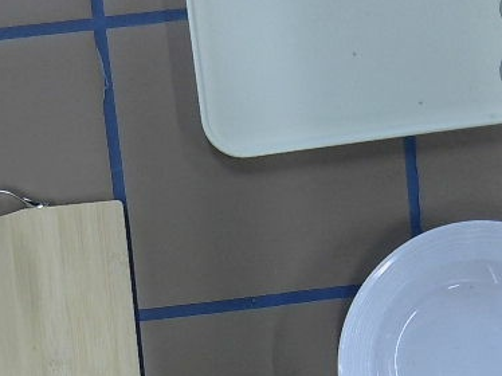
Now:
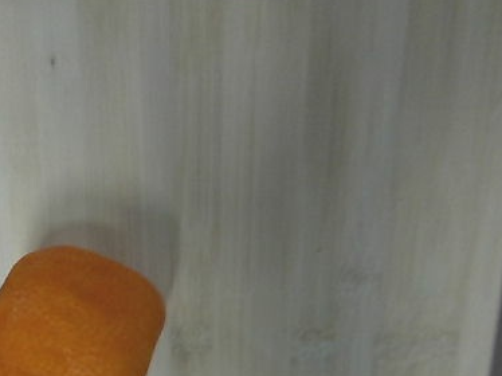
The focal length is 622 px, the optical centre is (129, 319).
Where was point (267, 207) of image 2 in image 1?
[1, 328]
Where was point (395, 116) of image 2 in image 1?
[60, 276]
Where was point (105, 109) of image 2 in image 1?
out of view
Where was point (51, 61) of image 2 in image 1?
out of view
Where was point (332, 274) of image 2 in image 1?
[43, 363]
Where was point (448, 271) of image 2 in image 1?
[106, 356]
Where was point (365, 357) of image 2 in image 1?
out of view
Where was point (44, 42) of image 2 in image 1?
out of view
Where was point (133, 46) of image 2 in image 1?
out of view
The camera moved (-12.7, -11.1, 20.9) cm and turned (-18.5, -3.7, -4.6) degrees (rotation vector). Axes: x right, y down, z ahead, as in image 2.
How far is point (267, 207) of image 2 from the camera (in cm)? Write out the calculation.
In image 1: (1, 328)
Lens distortion: small
Without the rotation = (1, 328) rotated by (18.5, 3.7, 4.6) degrees = (45, 113)
Disparity in x = 45 - 267 = -222 px
Pixels from centre = 45 - 129 = -84 px
Depth = (focal length * move right - pixels from centre * move ahead) / disparity = (622 * (-12.7) - (-84) * 20.9) / (-222) = (-7899.4 - (-1755.6)) / (-222) = -6143.8 / (-222) = 27.7 cm
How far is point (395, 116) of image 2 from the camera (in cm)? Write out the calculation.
In image 1: (60, 276)
Lens distortion: small
Without the rotation = (60, 276) rotated by (18.5, 3.7, 4.6) degrees = (109, 59)
Disparity in x = 109 - 395 = -286 px
Pixels from centre = 109 - 129 = -20 px
Depth = (focal length * move right - pixels from centre * move ahead) / disparity = (622 * (-12.7) - (-20) * 20.9) / (-286) = (-7899.4 - (-418)) / (-286) = -7481.4 / (-286) = 26.2 cm
